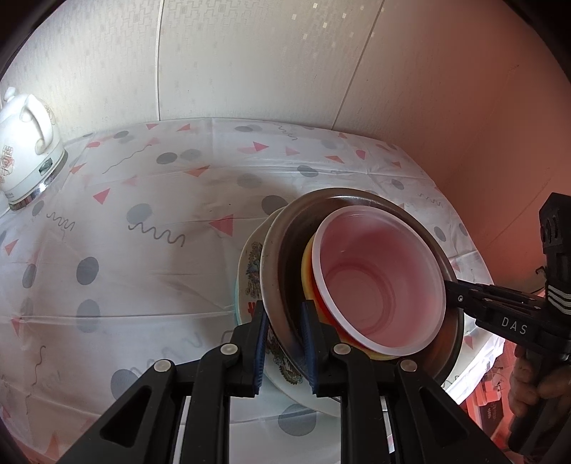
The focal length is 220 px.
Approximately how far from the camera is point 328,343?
0.084 m

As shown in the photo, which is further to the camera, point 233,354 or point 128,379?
point 128,379

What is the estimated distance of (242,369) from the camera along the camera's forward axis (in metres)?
0.070

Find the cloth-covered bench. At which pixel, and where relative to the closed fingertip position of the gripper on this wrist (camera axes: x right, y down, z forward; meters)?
(143, 250), offset (-0.134, -0.034, 0.048)

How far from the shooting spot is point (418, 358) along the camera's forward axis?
0.119 metres

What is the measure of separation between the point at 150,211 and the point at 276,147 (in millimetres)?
215

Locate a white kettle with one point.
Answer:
(25,143)

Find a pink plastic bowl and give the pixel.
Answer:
[382,286]

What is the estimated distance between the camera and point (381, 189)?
32.4 cm

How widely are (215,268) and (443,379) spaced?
0.668 feet

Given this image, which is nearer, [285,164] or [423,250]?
[423,250]

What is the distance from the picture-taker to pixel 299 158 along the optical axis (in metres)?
0.315

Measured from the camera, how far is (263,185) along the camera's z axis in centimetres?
26.1

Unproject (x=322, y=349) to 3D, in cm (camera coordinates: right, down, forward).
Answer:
(1.5, 3.9, 7.8)

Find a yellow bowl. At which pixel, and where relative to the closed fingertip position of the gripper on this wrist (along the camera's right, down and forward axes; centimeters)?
(306, 264), offset (1.3, -2.6, -0.2)

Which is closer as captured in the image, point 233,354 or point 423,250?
point 233,354

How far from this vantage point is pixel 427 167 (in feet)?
2.264

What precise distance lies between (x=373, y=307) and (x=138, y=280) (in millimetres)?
205

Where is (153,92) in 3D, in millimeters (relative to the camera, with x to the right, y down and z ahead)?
(-235, -283, 266)

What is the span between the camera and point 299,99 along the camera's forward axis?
0.383m

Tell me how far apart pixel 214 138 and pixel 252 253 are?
9.57 inches
